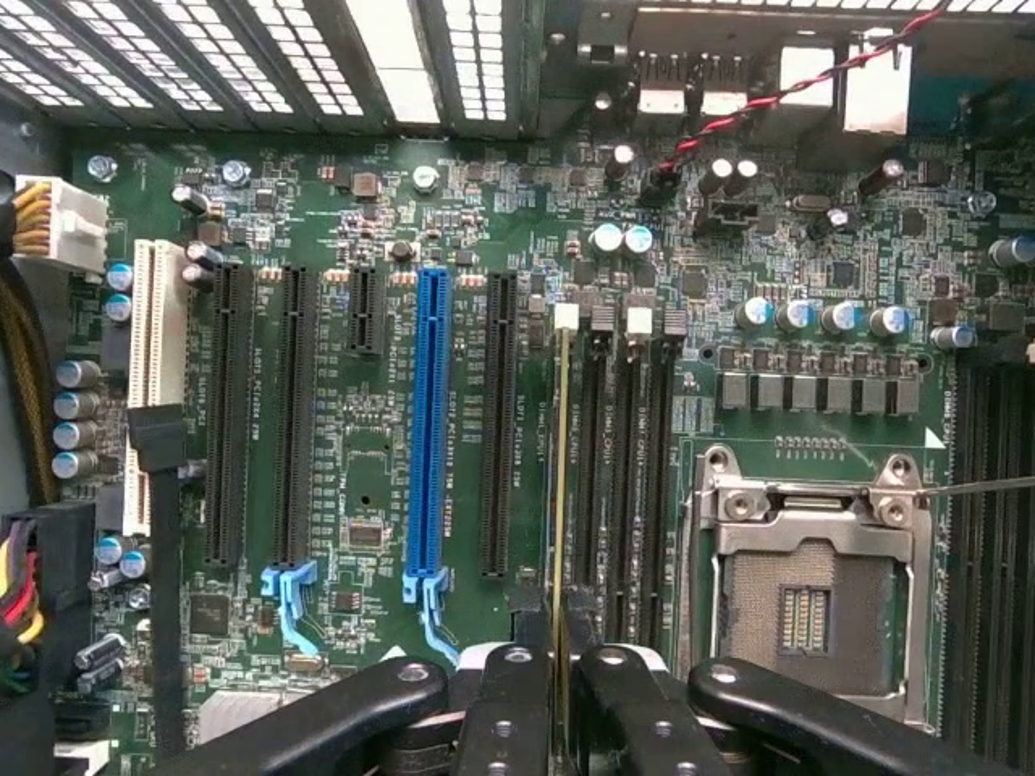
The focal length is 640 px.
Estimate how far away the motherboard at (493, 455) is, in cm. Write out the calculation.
Actual size ≈ 27.1 cm
Endpoints: (62, 454), (951, 457)
Size in pixels = √((951 - 62)² + (457 - 454)²) = 889 px
Depth = focal length · actual size / size in pixels = 640 · 27.1 / 889 = 19.5 cm
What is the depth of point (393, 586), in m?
0.196
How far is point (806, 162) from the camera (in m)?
0.191
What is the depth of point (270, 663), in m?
0.197
